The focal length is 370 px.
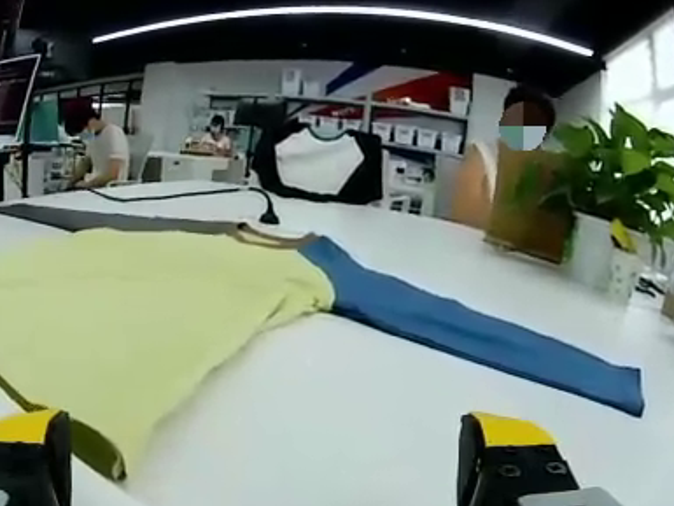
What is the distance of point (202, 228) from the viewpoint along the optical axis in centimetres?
52.8

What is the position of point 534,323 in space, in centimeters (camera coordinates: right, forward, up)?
(22.8, 37.2, -7.7)

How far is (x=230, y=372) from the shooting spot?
207mm

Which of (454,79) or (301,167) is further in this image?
(454,79)

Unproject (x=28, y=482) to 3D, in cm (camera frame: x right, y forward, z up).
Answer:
(-6.4, 4.8, -5.3)

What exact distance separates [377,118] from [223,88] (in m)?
2.484

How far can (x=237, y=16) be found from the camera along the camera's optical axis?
355.5 centimetres

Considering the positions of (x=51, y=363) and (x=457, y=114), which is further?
(x=457, y=114)

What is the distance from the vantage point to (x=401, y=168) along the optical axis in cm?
323.2

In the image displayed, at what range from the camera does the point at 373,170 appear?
4.072 ft

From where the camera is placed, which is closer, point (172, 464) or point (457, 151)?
point (172, 464)

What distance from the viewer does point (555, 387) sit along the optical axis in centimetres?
24.1

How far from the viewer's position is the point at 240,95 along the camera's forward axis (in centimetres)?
527.8

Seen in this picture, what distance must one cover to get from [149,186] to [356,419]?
102.8 centimetres

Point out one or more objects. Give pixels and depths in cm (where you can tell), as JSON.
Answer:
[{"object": "long-sleeved garment", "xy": [147, 323], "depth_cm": 23.5}, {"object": "potted green plant", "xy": [622, 191]}, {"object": "black-and-white garment", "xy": [322, 165], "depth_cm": 126.8}, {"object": "white worktop", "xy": [338, 478], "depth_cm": 14.2}, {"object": "blue sleeve", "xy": [480, 342], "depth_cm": 29.7}, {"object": "seated person", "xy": [475, 191], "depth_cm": 121.7}]

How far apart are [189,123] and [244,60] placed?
4.507 ft

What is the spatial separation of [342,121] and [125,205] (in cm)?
489.1

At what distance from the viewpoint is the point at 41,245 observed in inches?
12.90
